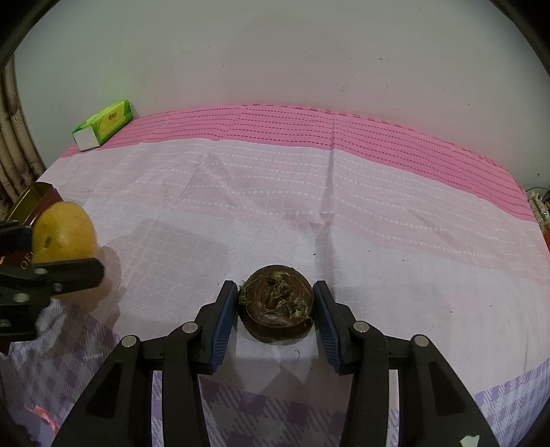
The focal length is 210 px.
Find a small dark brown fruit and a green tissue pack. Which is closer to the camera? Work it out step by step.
Small dark brown fruit: at (275, 298), depth ≈ 10.1 cm
Green tissue pack: at (107, 121), depth ≈ 30.5 cm
Compare the depths: 10.1 < 30.5
Answer: small dark brown fruit
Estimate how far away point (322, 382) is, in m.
0.090
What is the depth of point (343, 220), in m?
0.158
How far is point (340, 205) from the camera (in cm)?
16.9
